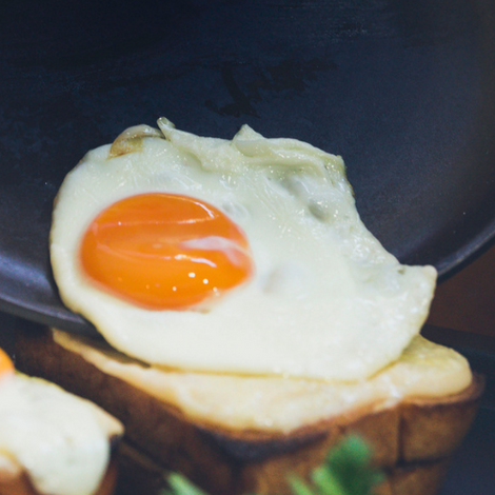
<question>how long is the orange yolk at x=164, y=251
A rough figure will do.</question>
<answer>4 cm</answer>
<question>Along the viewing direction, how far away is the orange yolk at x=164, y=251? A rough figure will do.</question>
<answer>41 cm</answer>
